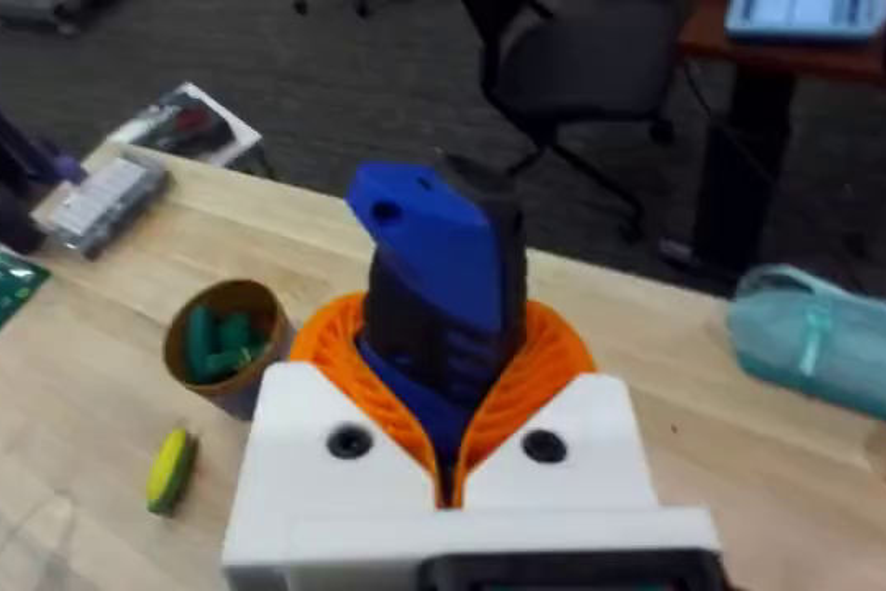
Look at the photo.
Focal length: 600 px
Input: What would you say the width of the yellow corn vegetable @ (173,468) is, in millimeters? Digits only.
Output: 42
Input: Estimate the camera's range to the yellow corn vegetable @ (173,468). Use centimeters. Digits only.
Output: 65.5
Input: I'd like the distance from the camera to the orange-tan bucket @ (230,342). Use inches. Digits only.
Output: 27.8
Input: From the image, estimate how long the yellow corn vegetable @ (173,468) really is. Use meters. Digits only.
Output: 0.094
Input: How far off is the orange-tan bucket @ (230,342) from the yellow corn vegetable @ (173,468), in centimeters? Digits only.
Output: 15.0
